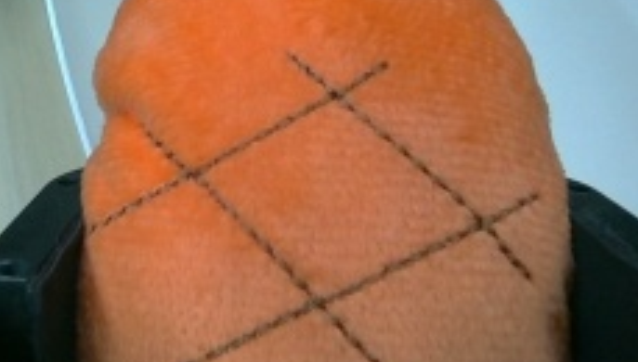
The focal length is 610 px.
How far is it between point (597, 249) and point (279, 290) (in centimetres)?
4.0

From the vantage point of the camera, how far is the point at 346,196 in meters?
0.07

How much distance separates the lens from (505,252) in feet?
0.24

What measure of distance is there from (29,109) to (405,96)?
312mm

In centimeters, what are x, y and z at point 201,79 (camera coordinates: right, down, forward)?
(-1.4, -1.2, 7.3)

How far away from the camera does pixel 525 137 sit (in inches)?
3.08

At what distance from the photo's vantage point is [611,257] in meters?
0.08

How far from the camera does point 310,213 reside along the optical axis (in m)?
0.07

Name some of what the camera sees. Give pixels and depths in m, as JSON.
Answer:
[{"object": "plush drumstick", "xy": [319, 187], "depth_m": 0.069}]

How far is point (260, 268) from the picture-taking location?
2.65 inches

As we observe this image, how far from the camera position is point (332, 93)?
0.235 ft

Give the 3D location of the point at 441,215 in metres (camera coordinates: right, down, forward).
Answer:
(0.014, 0.004, 0.071)

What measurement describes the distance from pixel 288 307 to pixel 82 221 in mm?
31

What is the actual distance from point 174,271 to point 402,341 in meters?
0.03

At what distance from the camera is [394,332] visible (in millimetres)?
67
